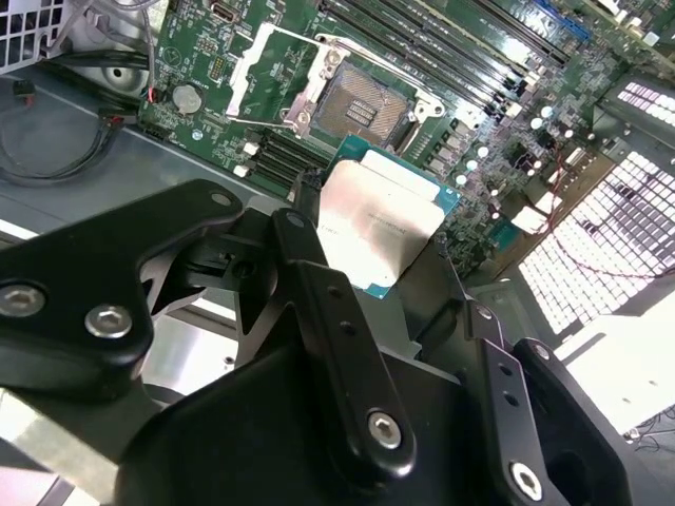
- the silvery cpu cover near x=275, y=60 depth estimate: 28.2 centimeters
- camera depth of the surface at x=398, y=166: 14.9 centimeters
- depth of the surface at x=205, y=34: 27.4 centimeters
- more distant: the surface at x=74, y=155 or the surface at x=223, y=115: The surface at x=223, y=115
